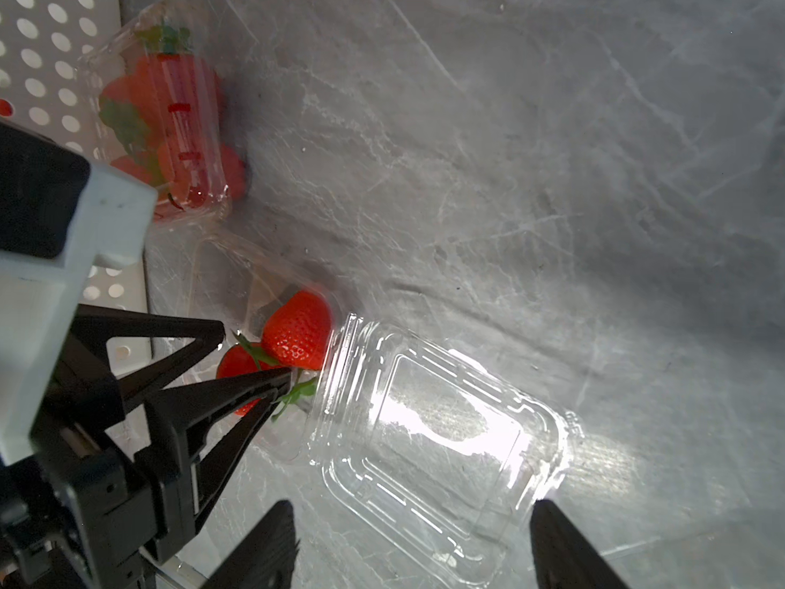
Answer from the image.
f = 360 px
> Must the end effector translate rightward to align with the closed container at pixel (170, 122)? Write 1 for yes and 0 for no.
0
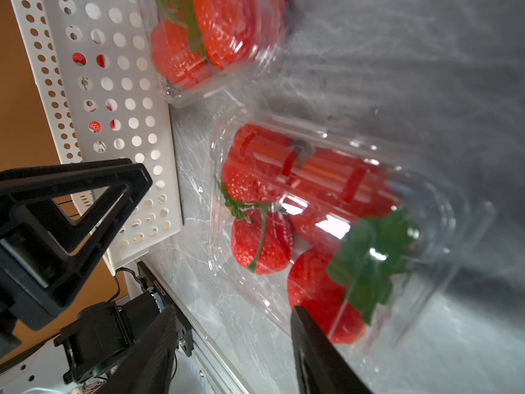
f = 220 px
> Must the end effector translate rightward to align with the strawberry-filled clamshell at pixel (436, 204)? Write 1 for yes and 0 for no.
1
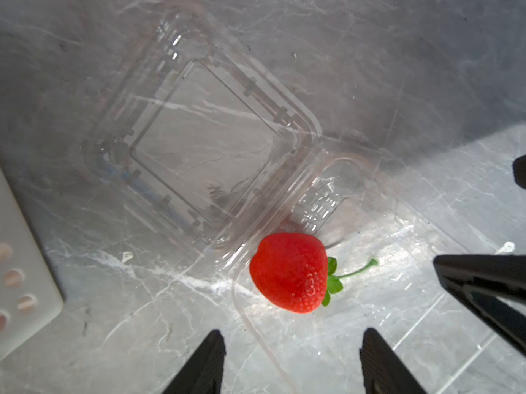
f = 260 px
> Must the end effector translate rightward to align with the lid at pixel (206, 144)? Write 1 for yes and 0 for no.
0
